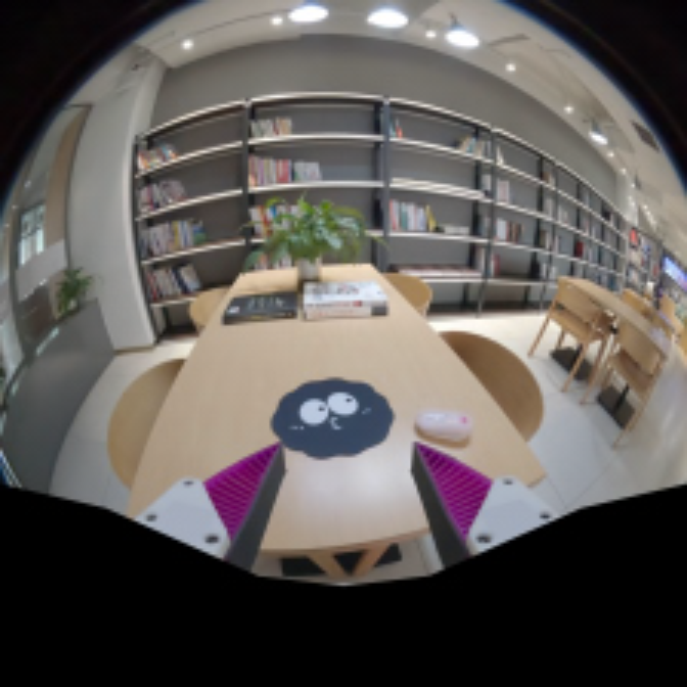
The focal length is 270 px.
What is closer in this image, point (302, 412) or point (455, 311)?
point (302, 412)

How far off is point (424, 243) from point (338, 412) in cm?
245.7

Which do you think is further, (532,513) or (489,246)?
(489,246)

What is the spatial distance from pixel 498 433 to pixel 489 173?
9.223 feet

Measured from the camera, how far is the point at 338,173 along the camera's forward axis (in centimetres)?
203.2

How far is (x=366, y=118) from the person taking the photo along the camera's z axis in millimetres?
1764

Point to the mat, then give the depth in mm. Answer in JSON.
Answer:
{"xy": [329, 418], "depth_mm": 472}

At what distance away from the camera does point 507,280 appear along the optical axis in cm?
250.3

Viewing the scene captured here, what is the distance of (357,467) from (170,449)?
1.109 feet

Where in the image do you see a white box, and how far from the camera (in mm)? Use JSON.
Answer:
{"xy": [345, 302], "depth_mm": 828}

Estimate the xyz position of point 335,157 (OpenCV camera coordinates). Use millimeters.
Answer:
(-73, -1625, 1953)

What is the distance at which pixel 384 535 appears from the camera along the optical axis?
0.925 feet

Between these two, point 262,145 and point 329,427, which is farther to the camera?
point 262,145

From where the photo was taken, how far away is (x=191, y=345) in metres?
2.244

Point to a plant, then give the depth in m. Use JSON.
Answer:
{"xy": [311, 228], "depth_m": 0.902}

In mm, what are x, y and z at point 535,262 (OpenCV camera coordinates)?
(2451, -1033, 2673)

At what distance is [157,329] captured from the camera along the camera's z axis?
2235 mm

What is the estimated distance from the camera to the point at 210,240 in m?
2.121

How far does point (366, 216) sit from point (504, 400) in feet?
6.933

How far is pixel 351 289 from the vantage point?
911 millimetres
